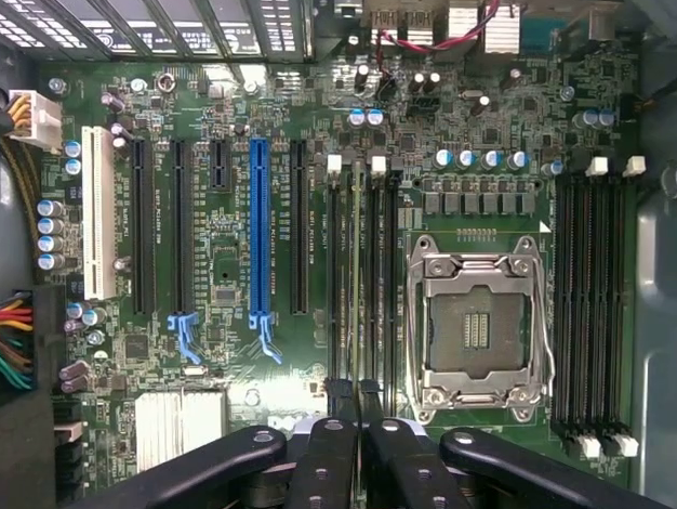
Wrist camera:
### Out of the spot at pixel column 48, row 493 and the spot at pixel column 611, row 415, which one is the farther away?
spot at pixel column 611, row 415

### Out of the processor socket near column 482, row 331 and the spot at pixel column 181, row 10, which one is the farther away?
processor socket near column 482, row 331

### Judge whether the motherboard near column 229, row 266 lies more than 50 centimeters away from the camera. Return a boolean.
False

